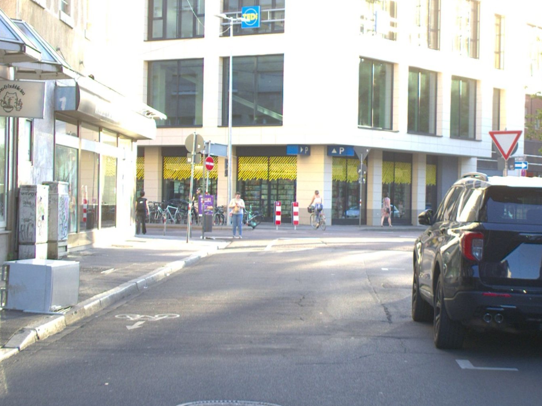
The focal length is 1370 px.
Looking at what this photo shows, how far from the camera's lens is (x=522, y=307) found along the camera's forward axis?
12.6m

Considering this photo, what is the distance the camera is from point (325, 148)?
65425 mm

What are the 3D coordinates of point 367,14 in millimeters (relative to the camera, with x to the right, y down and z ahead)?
(4517, -8773, 64453)

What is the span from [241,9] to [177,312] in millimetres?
50503

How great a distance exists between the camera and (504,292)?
41.4 ft

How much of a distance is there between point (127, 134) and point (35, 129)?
12296 millimetres

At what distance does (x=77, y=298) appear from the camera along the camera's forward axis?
55.1 feet

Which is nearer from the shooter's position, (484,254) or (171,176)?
(484,254)

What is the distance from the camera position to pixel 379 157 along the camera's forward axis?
69.2 m

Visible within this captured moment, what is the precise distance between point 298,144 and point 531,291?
52.3 metres

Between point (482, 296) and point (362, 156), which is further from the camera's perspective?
point (362, 156)

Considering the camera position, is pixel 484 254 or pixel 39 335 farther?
pixel 39 335

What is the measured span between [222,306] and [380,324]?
2.89 m

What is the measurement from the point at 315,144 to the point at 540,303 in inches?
2069

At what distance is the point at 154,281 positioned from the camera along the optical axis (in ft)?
75.0

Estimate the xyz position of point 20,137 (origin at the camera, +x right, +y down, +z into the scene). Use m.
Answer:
(-4.62, -1.20, 25.26)

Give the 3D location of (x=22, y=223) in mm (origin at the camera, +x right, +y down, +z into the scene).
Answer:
(-4637, 379, 25643)

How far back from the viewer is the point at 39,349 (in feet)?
44.3

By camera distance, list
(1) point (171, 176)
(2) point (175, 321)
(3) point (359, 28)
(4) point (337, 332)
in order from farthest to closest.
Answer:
(1) point (171, 176), (3) point (359, 28), (2) point (175, 321), (4) point (337, 332)

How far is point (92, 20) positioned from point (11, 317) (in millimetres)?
17789

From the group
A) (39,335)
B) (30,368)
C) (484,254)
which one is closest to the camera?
(30,368)

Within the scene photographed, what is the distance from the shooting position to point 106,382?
36.7 ft

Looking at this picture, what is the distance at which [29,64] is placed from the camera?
2278 centimetres
